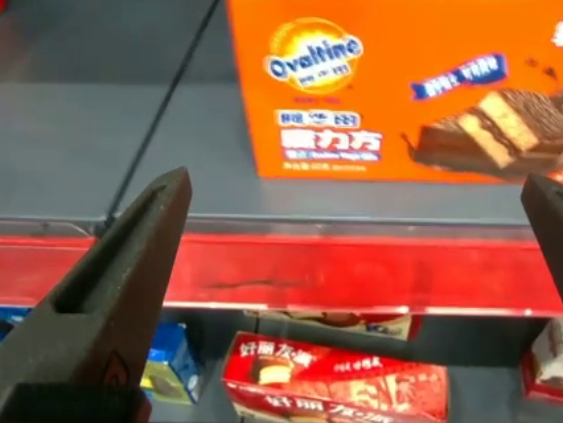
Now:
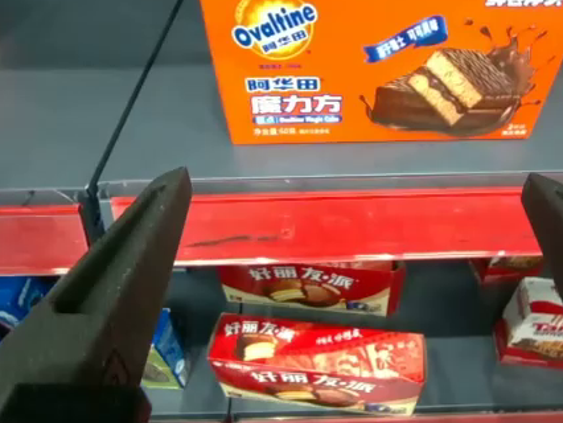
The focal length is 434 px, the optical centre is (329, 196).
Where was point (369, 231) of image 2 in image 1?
[404, 283]
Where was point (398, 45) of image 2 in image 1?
[450, 83]
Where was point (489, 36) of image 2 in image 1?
[555, 77]
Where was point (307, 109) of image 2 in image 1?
[343, 145]
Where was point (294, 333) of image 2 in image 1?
[311, 358]
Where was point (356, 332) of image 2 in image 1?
[376, 361]
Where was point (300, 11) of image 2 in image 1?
[344, 44]
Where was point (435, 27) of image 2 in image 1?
[494, 66]
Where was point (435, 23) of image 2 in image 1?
[494, 61]
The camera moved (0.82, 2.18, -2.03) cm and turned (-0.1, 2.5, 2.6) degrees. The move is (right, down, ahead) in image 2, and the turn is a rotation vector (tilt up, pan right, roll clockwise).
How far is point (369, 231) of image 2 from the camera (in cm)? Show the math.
In image 1: (404, 283)
Lens distortion: small
Without the rotation = (404, 283) rotated by (0.1, -2.5, -2.6) degrees = (388, 279)
Disparity in y = 279 - 231 = 48 px
Pixels from centre = 279 - 196 = 83 px
Depth = (focal length * move down - pixels from centre * move ahead) / disparity = (434 * 2.18 - 83 * (-2.03)) / 48 = (946.12 - (-168.49)) / 48 = 1114.61 / 48 = 23.2 cm
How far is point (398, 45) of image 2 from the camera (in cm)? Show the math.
In image 1: (450, 83)
Lens distortion: small
Without the rotation = (450, 83) rotated by (0.1, -2.5, -2.6) degrees = (425, 79)
Disparity in y = 79 - 45 = 34 px
Pixels from centre = 79 - 196 = -117 px
Depth = (focal length * move down - pixels from centre * move ahead) / disparity = (434 * 2.18 - (-117) * (-2.03)) / 34 = (946.12 - 237.51) / 34 = 708.61 / 34 = 20.8 cm
